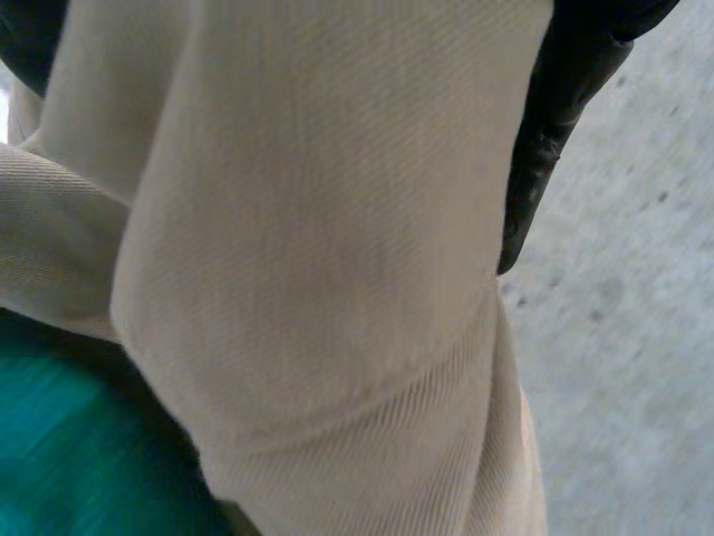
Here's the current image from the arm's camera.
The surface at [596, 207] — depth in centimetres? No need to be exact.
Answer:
46
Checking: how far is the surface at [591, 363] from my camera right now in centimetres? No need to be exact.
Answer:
45
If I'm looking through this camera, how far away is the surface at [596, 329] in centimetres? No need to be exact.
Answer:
45
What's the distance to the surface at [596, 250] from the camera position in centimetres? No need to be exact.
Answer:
46
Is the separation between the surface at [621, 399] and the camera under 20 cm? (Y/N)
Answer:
N
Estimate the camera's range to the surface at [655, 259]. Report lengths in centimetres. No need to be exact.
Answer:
45
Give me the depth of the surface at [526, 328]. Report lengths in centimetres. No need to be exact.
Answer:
47
